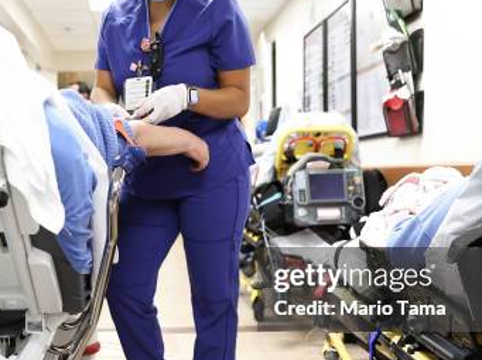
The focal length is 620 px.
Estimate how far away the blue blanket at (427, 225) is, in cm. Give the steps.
Endpoints: (464, 178), (417, 269)
Physical size ≈ 26.7 cm
Size in the image = √((464 − 417)² + (269 − 178)²) = 102 px
Depth = focal length × physical size ÷ size in the image = 620 × 26.7 ÷ 102 = 162.3 cm
